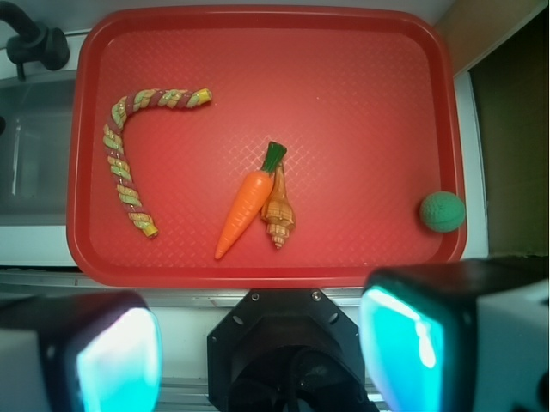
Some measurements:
how wide the green ball is?
[A] 148 millimeters [B] 63 millimeters [C] 41 millimeters [D] 96 millimeters

[C] 41 millimeters

Is it the tan spiral shell or the red tray that's farther from the camera?
[A] the red tray [B] the tan spiral shell

[A] the red tray

